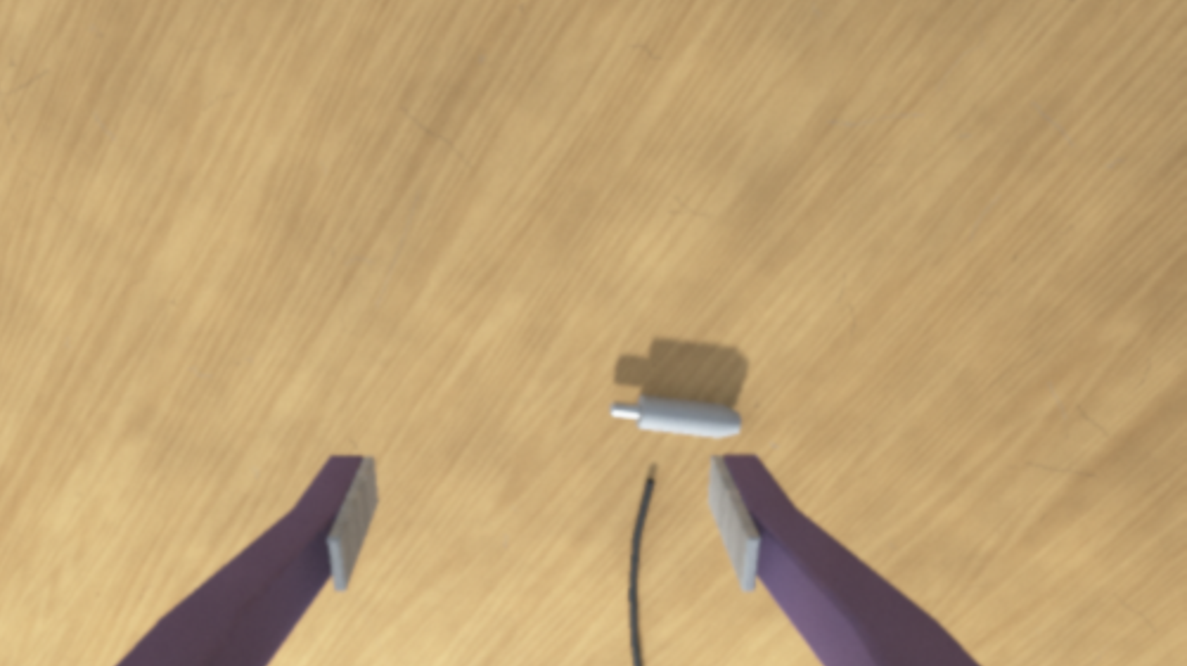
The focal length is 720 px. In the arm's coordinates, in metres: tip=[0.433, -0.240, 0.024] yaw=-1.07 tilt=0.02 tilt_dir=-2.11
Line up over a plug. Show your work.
Plug: pixel (681, 415)
Going straight down, the gripper lands at: (537, 313)
Gap right in the picture ~ 0.053 m
Gap up in the picture ~ -0.037 m
Picture right, in the arm's axes = (cos(yaw), sin(yaw)) = (cos(-1.07), sin(-1.07)) = (0.480, -0.877)
Picture up, in the arm's axes = (-sin(yaw), cos(yaw)) = (0.877, 0.480)
Move = gap right * picture right + gap up * picture up = 0.053 * (0.480, -0.877) + (-0.037) * (0.877, 0.480) = (-0.007, -0.064) m
New position = tip + move = (0.433, -0.240) + (-0.007, -0.064) = (0.426, -0.304) m
Distance to move = sqrt((-0.007)**2 + (-0.064)**2) = 0.064 m
Lined up before the move (within 0.02 m)? 0.064 >= 0.02, so no
